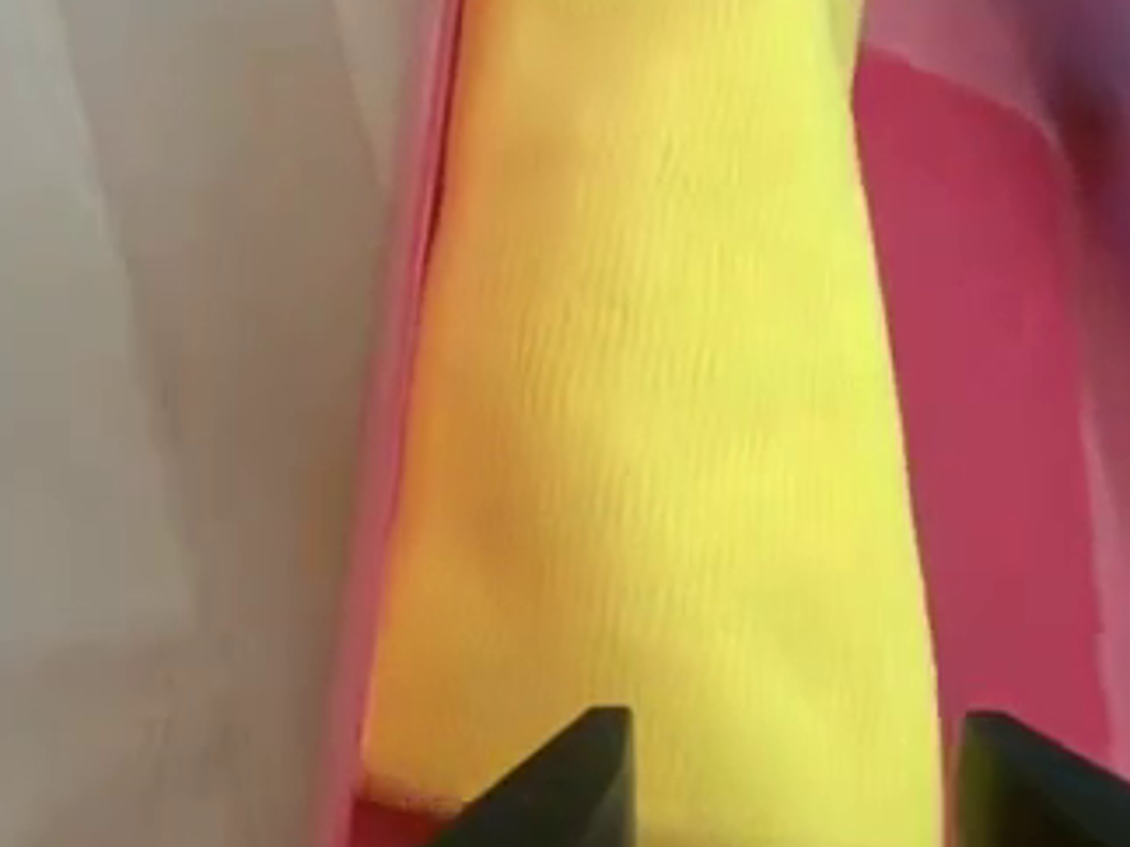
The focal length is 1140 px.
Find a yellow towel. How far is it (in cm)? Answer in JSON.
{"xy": [652, 544], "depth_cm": 15.8}
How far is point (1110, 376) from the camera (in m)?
0.282
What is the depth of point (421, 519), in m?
0.167
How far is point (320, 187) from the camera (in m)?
0.199
